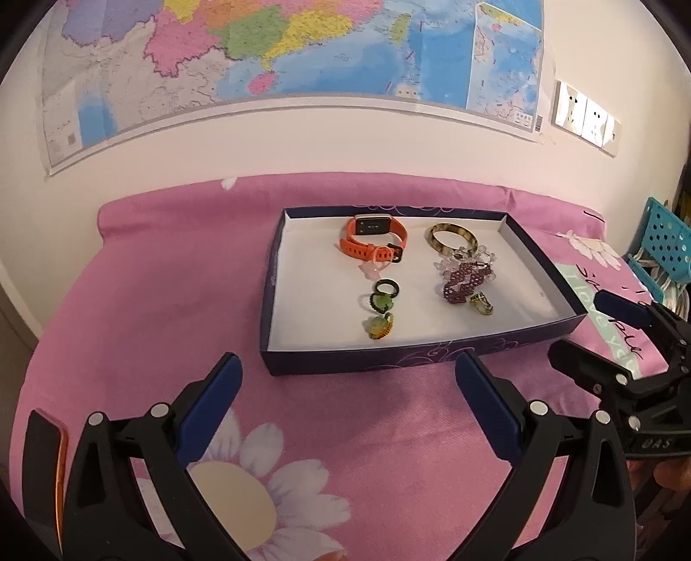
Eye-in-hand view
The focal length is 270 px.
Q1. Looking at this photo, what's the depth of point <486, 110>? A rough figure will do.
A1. 0.29 m

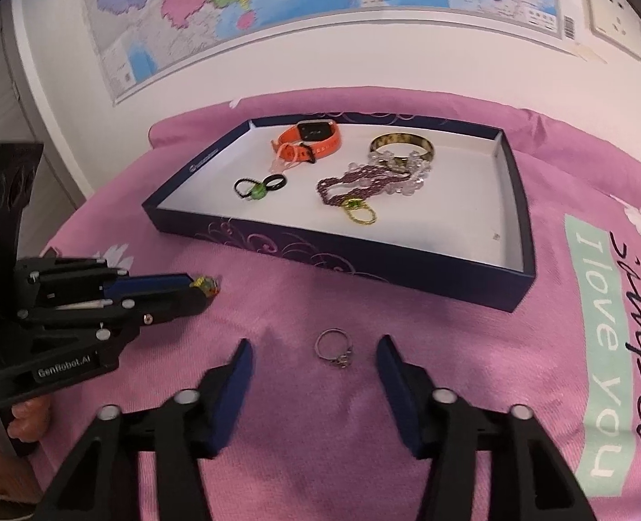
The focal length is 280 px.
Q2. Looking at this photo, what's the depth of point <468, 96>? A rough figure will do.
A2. 0.26 m

